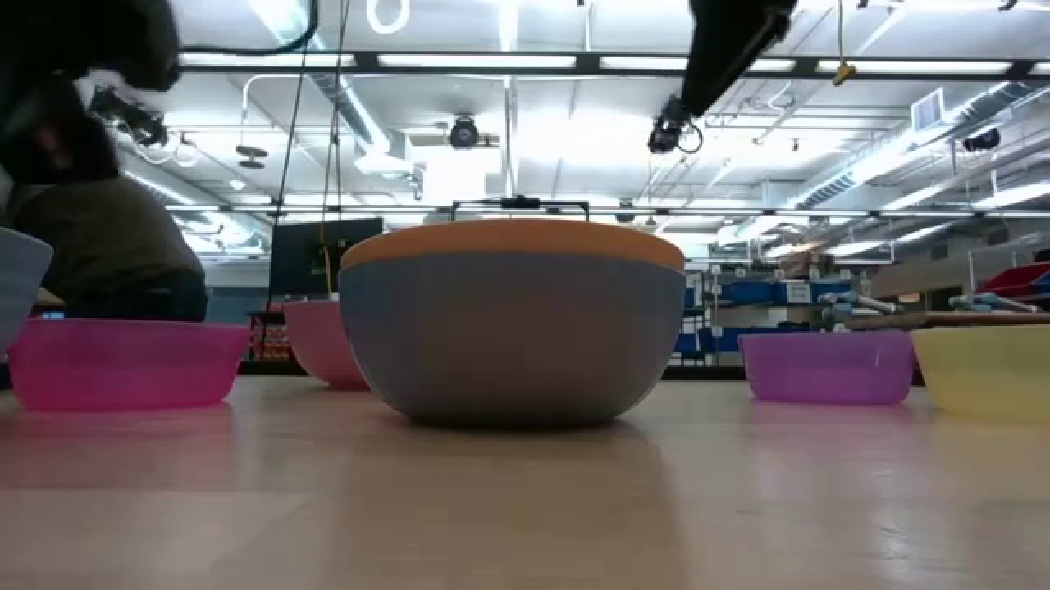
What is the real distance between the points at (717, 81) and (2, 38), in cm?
40.6
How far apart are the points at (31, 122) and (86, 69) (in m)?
0.05
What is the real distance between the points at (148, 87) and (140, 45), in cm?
3.5
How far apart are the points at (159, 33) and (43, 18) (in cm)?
5.8
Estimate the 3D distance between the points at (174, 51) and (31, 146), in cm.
11.3
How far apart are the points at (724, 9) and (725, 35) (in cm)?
1.7
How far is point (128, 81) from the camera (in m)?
0.36
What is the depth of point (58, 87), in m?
0.31
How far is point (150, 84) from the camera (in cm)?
35.9
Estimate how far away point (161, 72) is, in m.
0.34
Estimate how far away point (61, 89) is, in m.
0.31
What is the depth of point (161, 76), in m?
0.36
